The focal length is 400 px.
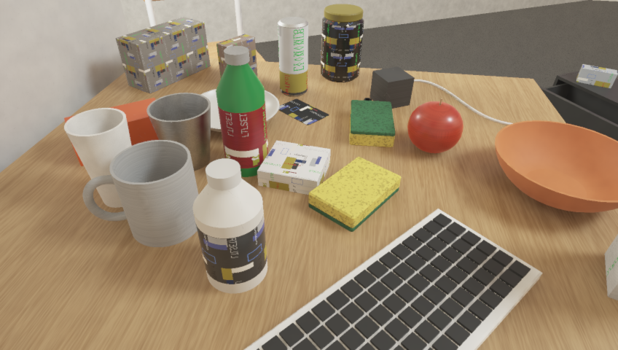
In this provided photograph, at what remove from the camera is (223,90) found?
0.50 meters

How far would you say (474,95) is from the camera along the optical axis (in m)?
0.78

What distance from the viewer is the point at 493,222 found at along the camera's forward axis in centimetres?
49.8

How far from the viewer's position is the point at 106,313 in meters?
0.39

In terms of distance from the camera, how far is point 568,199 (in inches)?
18.15

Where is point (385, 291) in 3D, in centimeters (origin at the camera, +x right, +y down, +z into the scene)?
(7.5, 11.4, 39.5)

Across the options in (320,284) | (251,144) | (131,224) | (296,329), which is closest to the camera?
(296,329)

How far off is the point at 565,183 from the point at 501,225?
142 mm

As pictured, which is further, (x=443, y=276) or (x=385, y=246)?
(x=385, y=246)

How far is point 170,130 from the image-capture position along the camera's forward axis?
0.52 meters

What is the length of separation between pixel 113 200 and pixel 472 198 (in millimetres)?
462

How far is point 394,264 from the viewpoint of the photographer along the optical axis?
16.61 inches

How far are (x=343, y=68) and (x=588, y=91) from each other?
3.418 ft

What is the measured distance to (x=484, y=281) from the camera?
40.5cm

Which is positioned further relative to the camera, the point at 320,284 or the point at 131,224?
the point at 131,224

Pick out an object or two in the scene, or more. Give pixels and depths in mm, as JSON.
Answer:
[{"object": "cube", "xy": [392, 87], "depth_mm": 703}, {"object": "box", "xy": [294, 167], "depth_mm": 540}, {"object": "bottle", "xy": [231, 229], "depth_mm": 356}, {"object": "keyboard", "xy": [413, 295], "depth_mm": 391}]

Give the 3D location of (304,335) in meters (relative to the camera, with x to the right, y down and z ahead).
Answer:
(-0.004, 0.143, 0.360)

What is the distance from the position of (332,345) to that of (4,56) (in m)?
0.63
